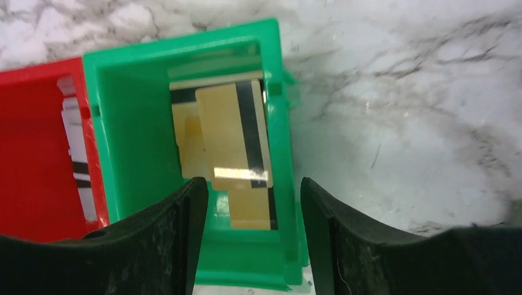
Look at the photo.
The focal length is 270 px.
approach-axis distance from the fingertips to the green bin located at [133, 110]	5.5 centimetres
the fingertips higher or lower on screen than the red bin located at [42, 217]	higher
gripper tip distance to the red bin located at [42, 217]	21.2 centimetres
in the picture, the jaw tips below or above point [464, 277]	above
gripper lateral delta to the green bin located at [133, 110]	8.3 centimetres to the left
